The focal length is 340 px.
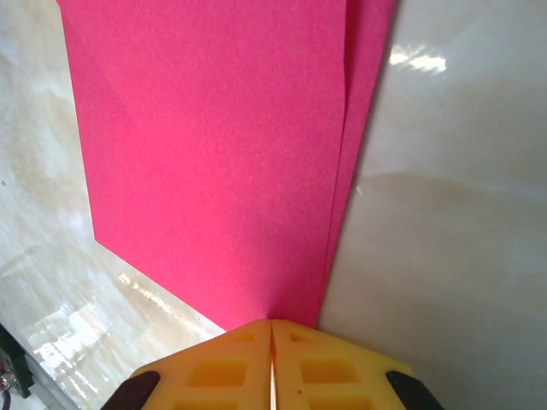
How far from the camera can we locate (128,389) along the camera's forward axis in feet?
0.193

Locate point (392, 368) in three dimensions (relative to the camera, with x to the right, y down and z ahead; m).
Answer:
(0.023, 0.031, 0.065)

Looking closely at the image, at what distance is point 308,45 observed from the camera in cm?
5.9

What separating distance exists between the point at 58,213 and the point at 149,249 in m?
0.061

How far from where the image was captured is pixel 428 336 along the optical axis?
6.6 cm

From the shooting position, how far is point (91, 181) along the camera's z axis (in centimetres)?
11.7

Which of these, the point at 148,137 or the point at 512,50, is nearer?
the point at 512,50

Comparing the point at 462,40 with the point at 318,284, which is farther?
the point at 318,284

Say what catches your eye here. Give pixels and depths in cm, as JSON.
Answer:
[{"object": "paper", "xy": [214, 154], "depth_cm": 8.0}]

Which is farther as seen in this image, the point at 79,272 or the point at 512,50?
the point at 79,272

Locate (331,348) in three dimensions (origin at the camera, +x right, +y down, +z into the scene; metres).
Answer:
(0.012, 0.030, 0.072)

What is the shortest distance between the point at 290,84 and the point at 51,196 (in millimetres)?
125

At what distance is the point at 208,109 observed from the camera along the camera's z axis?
0.077m

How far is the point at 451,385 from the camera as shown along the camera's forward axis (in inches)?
2.61

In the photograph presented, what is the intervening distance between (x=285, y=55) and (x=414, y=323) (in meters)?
0.057

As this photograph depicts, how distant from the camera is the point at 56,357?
222 millimetres

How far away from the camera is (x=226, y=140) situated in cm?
7.7
